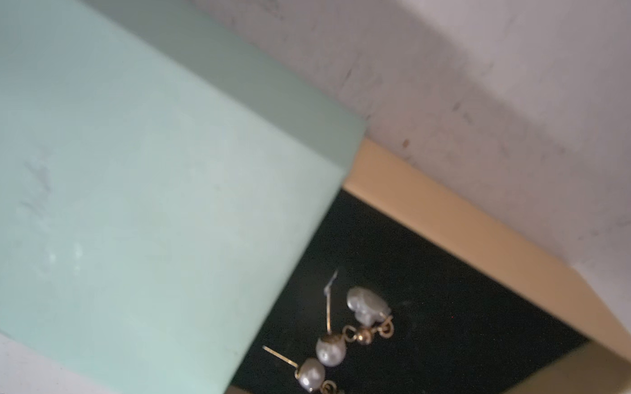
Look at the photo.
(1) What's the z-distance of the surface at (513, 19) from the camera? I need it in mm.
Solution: 65 millimetres
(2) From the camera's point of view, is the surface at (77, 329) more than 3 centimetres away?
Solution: yes
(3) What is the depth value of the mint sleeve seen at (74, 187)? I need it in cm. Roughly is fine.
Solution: 6 centimetres
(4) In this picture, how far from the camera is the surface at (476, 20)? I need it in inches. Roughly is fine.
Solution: 3 inches
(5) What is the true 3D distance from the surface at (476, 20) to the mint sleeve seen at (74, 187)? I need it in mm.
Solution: 86 millimetres
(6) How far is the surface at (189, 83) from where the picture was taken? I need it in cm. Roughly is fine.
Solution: 5 centimetres
